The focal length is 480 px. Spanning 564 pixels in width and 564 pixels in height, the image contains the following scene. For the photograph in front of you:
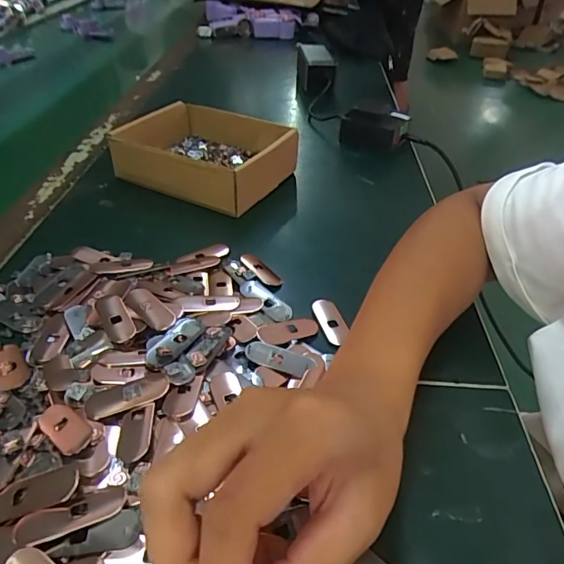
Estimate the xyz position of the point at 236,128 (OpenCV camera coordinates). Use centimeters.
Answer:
(-5.6, -18.9, 58.7)

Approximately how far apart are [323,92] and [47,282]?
1.880 feet

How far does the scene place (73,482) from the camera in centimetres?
24.2

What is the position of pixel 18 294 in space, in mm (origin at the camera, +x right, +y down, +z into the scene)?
(-204, 10, 371)

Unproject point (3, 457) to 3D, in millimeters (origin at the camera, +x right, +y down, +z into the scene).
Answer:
(-152, 96, 261)

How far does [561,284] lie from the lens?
1.009 feet

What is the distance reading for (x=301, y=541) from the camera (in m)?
0.167

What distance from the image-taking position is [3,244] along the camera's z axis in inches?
17.07

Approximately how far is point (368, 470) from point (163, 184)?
1.304 feet

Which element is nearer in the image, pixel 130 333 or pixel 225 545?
pixel 225 545

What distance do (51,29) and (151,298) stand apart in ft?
3.534

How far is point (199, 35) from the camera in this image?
109.5 cm

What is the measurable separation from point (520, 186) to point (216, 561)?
30.0cm

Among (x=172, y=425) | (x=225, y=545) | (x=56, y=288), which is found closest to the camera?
(x=225, y=545)

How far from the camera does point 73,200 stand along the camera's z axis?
0.489 meters

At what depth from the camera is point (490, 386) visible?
12.69 inches

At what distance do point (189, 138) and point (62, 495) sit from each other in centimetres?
45.6

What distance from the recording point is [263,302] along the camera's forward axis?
37.2 centimetres

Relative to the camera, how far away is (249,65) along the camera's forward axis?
1.124 meters

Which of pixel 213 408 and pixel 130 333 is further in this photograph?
pixel 130 333

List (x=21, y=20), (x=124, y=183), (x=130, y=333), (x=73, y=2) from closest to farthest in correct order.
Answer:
(x=130, y=333)
(x=124, y=183)
(x=21, y=20)
(x=73, y=2)

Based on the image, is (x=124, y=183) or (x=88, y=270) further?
(x=124, y=183)
